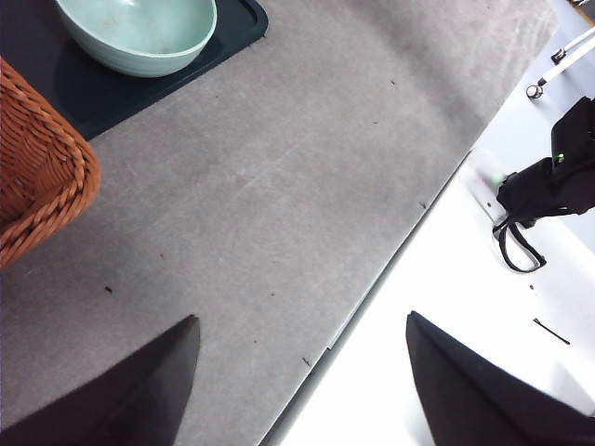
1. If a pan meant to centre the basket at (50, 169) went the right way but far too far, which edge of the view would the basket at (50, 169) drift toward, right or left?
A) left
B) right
B
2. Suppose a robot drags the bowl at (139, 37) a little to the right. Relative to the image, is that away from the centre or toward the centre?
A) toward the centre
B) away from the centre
A
